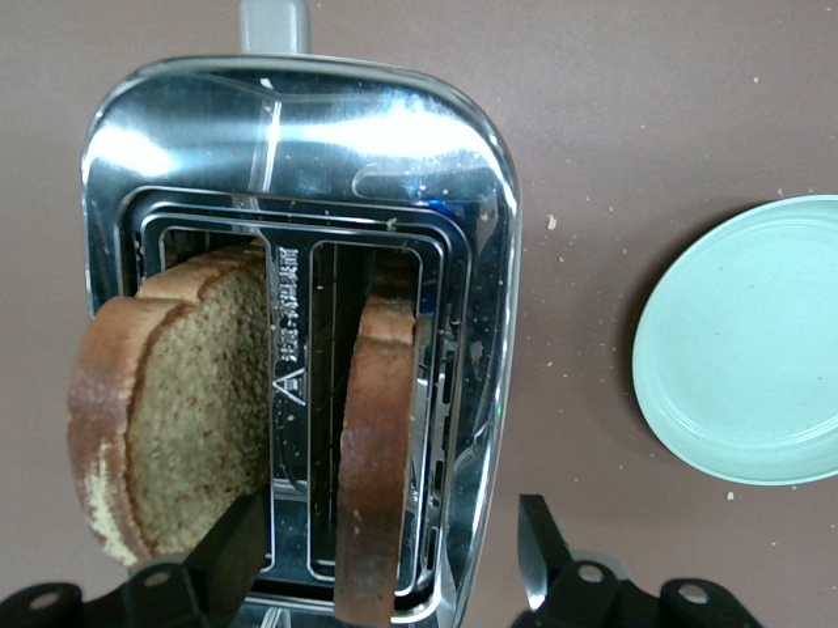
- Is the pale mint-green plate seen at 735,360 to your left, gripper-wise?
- no
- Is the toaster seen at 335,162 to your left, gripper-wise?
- yes
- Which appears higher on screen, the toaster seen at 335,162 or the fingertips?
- the toaster seen at 335,162
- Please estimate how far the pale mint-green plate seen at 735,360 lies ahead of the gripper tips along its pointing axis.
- about 7.3 in
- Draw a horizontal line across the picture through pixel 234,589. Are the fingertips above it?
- yes
